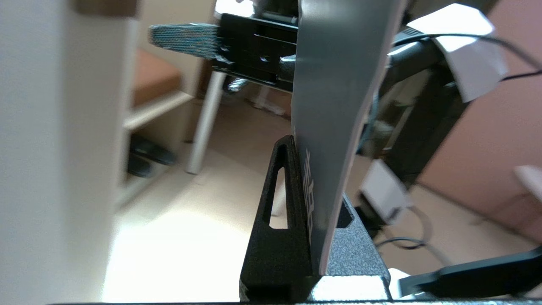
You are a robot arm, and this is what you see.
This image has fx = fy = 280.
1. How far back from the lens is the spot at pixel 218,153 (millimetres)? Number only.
1626
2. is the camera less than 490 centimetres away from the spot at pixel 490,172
yes
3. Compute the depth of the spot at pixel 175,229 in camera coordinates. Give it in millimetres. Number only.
1134
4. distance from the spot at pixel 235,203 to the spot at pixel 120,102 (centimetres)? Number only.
101.5
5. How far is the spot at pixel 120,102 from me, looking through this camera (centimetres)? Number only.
42.5
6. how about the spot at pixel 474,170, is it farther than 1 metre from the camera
yes
